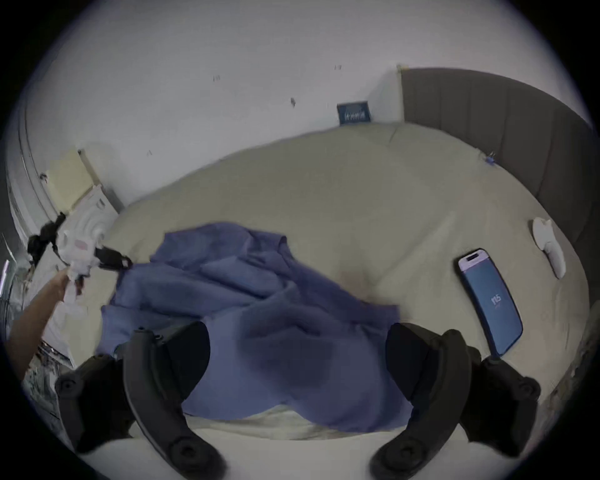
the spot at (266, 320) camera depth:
20.2 centimeters
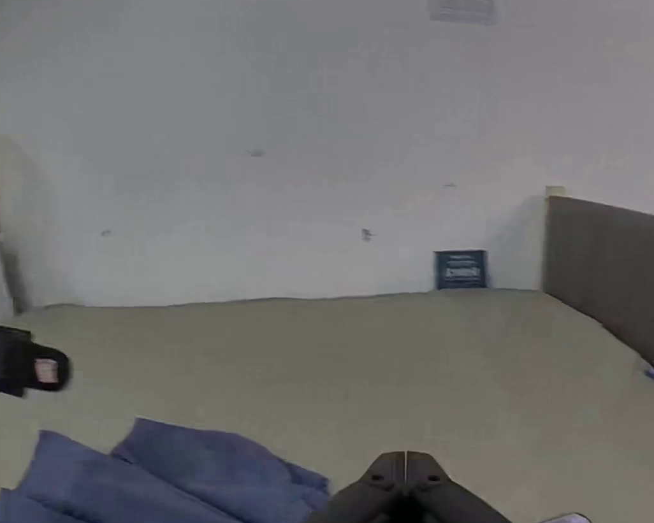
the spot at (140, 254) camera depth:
126.3 centimeters
